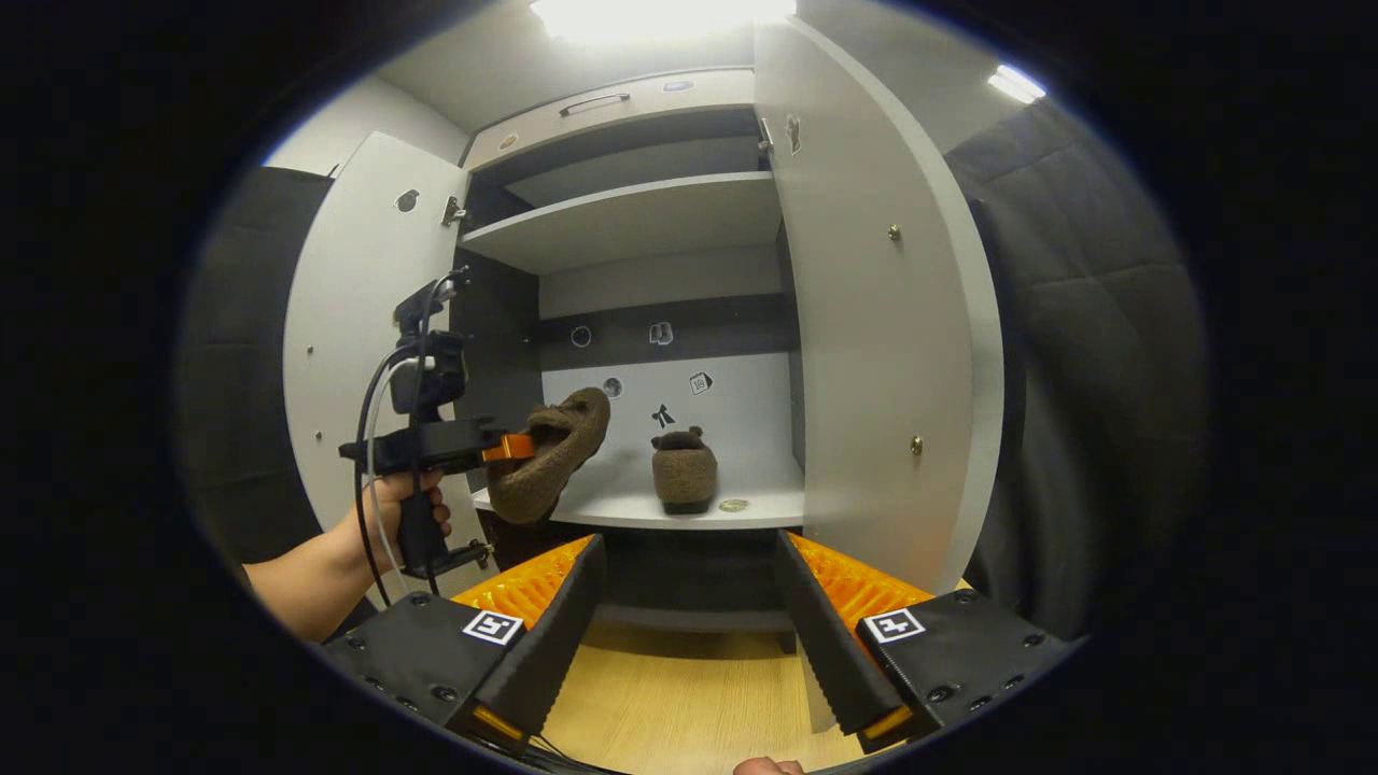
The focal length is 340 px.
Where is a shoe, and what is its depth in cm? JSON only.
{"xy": [682, 461], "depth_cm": 40.3}
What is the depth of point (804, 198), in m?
0.234
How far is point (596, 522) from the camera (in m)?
0.370
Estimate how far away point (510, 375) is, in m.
0.552
